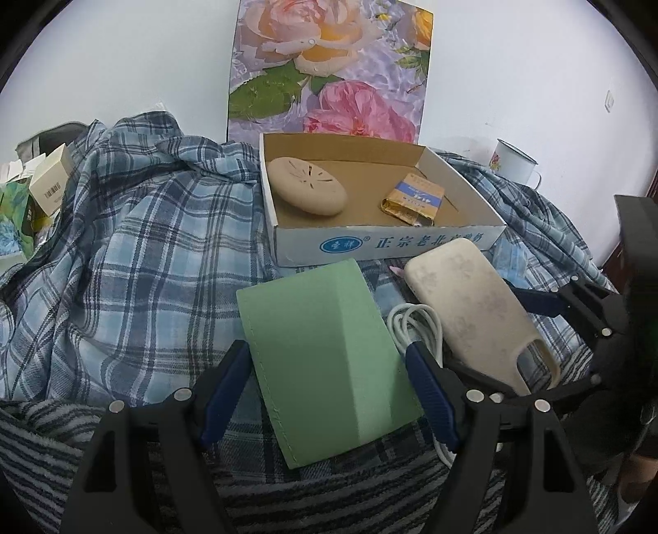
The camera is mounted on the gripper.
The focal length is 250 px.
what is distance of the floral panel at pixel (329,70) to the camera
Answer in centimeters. 26.3 cm from the camera.
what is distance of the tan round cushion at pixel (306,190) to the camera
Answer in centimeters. 20.0 cm from the camera.
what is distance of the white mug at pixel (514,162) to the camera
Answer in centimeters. 36.2 cm from the camera.
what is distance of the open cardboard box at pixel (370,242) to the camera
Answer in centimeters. 18.2 cm from the camera.
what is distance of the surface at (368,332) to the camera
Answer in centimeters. 11.8 cm from the camera.
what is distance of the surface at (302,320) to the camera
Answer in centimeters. 11.8 cm from the camera.
